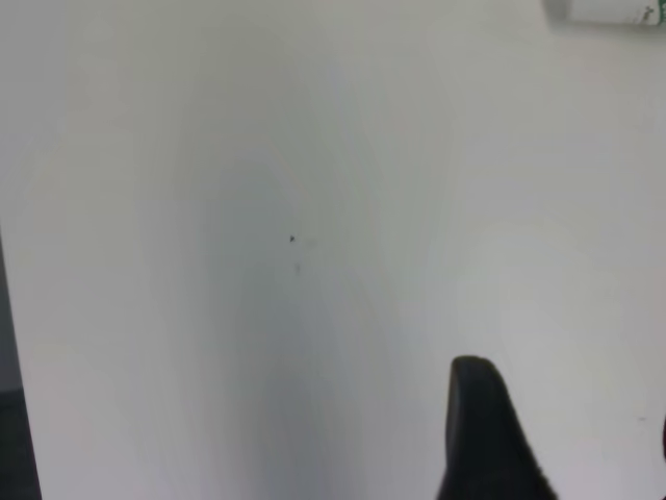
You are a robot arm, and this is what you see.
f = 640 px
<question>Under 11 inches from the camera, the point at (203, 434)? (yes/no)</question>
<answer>No</answer>
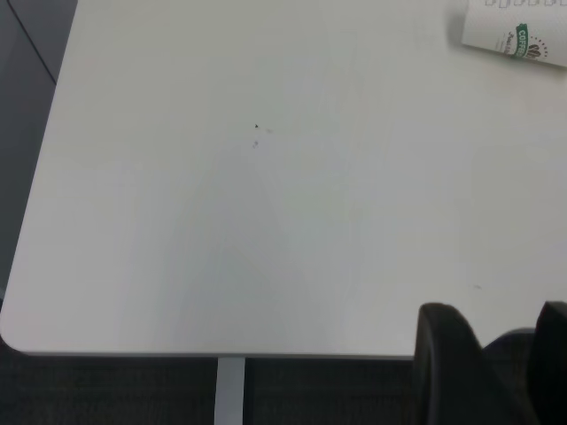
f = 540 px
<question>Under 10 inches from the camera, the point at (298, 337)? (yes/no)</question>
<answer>No</answer>
